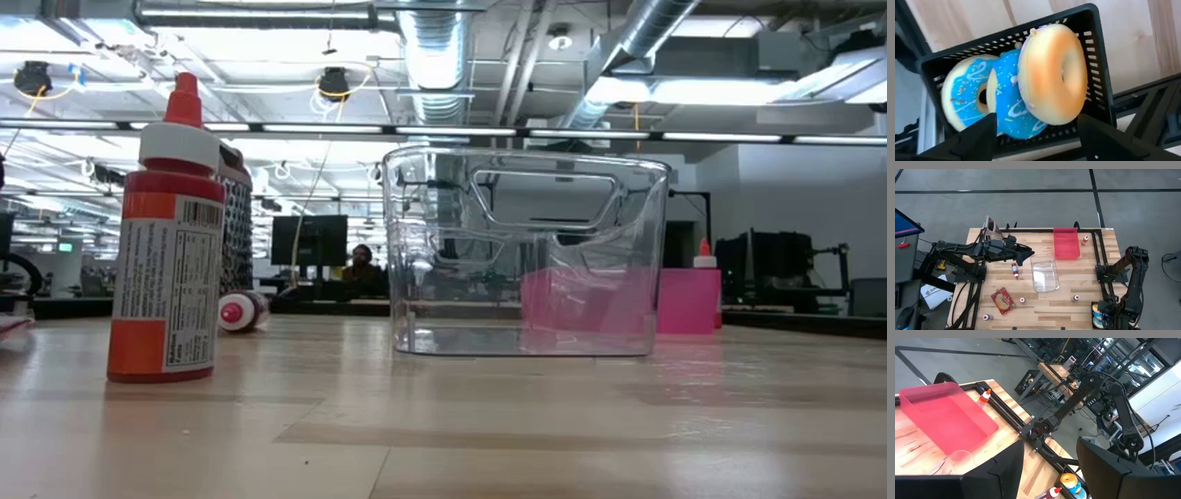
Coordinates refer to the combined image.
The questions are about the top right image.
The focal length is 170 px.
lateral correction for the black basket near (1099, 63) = right
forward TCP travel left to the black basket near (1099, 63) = 46 mm
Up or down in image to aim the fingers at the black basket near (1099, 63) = up
